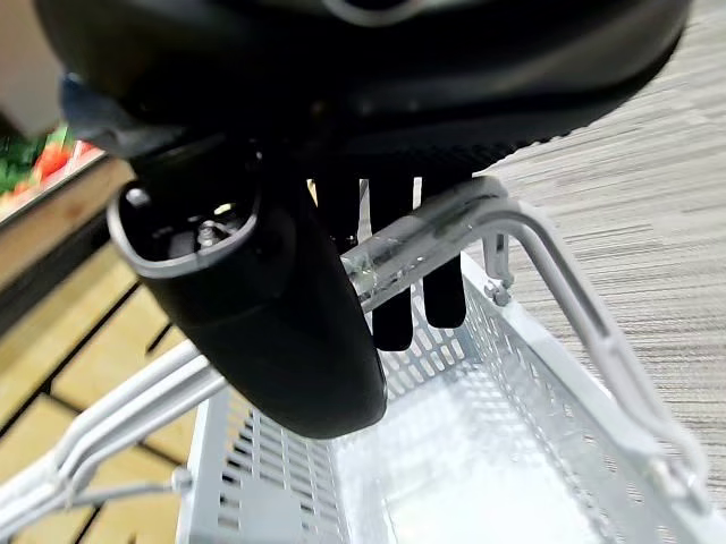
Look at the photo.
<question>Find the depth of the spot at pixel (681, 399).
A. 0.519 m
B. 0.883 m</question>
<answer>A</answer>
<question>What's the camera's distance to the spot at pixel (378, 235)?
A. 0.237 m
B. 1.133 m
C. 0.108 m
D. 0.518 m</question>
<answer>C</answer>
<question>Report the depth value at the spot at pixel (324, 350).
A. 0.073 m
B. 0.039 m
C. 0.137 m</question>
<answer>A</answer>
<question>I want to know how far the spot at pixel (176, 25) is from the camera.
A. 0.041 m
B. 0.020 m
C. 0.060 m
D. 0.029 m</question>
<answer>A</answer>
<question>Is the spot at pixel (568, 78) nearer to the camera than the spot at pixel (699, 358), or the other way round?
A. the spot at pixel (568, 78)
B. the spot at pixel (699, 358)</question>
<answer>A</answer>
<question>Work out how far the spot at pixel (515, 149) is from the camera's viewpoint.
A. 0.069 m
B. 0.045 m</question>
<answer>A</answer>
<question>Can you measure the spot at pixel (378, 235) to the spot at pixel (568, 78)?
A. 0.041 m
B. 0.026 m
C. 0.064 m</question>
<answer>C</answer>
